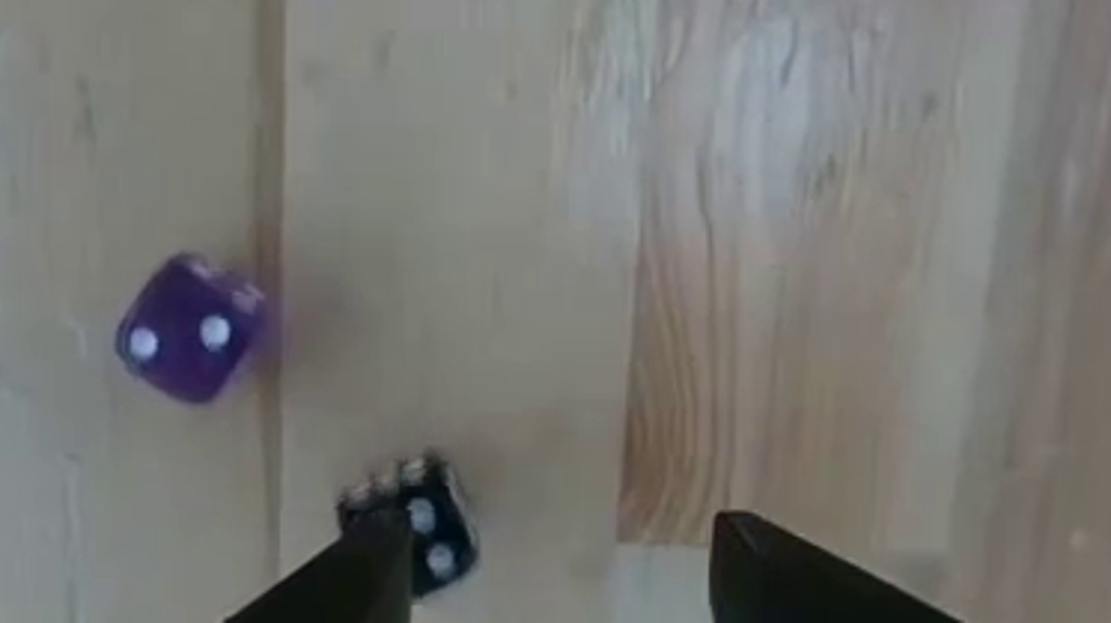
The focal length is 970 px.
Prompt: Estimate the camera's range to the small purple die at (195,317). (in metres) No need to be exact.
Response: 0.11 metres

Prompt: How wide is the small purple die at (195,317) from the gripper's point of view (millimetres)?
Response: 13 millimetres

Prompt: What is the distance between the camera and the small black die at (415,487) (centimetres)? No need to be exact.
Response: 12 centimetres

